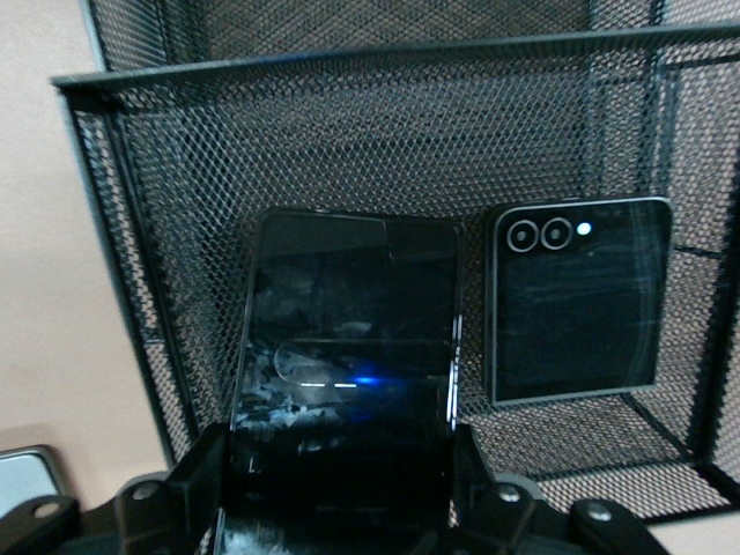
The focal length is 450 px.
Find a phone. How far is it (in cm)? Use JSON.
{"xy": [576, 268], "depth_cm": 17.0}
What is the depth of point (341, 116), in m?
0.279
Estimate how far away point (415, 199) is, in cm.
29.7
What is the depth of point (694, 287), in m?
0.211
